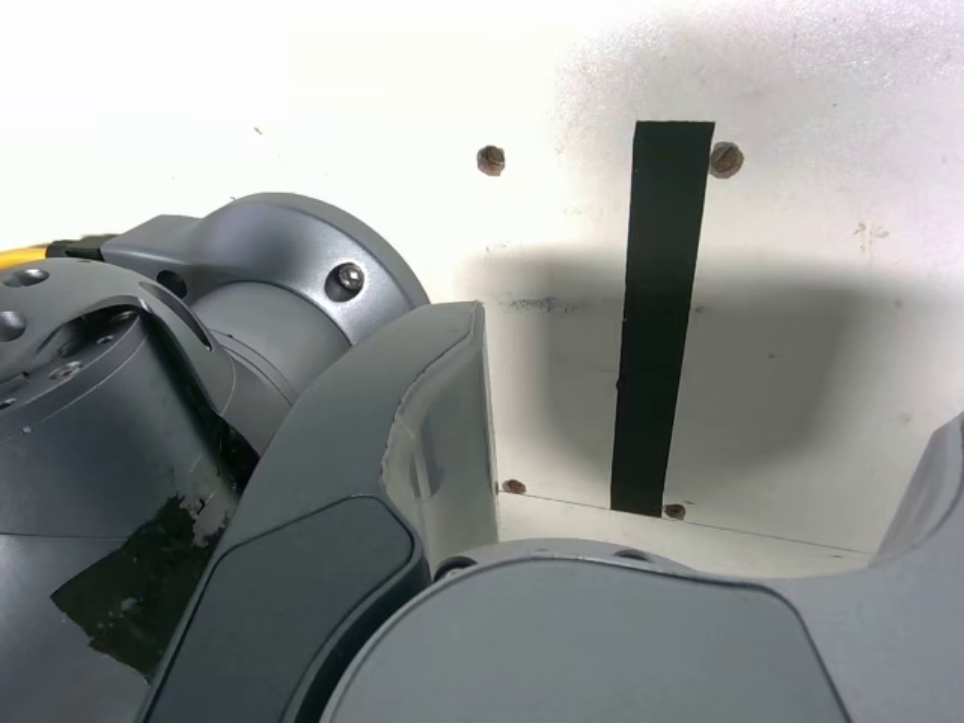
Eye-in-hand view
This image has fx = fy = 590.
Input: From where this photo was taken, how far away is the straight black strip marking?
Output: ~15.8 centimetres
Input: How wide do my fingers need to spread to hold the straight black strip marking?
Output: ~1.9 centimetres
